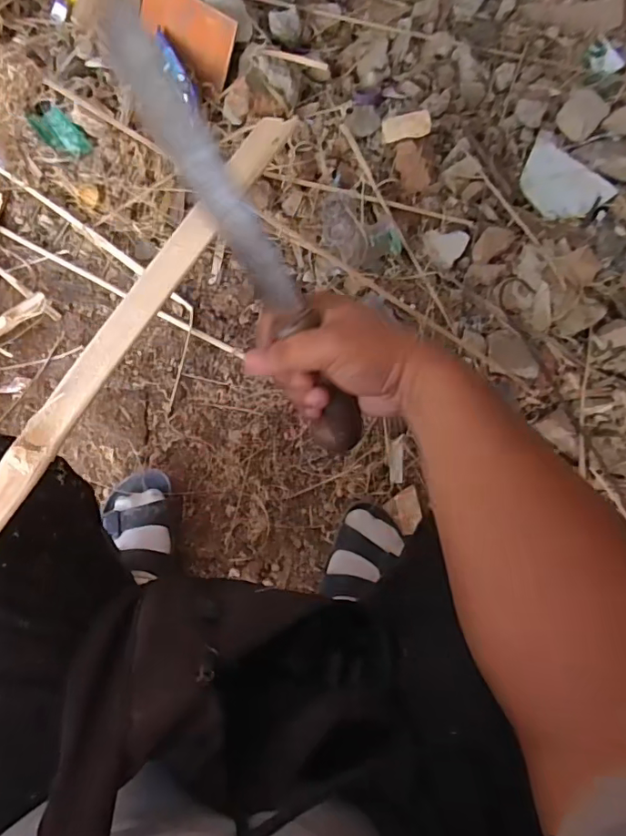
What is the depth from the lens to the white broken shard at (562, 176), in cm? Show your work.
Opposite edges: (536, 138), (615, 195)
Actual span across the line of sight ≈ 17.8 cm
Span in pixels = √((615 - 536)² + (195 - 138)²) = 97 px
Focal length ≈ 520 px
Depth = focal length · actual span / span in pixels = 520 · 17.8 / 97 = 95.4 cm
